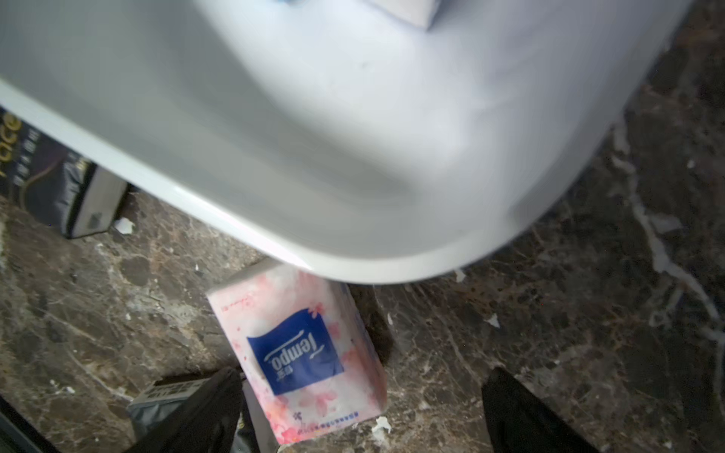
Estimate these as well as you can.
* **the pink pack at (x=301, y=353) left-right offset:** Left 0.9 inches.
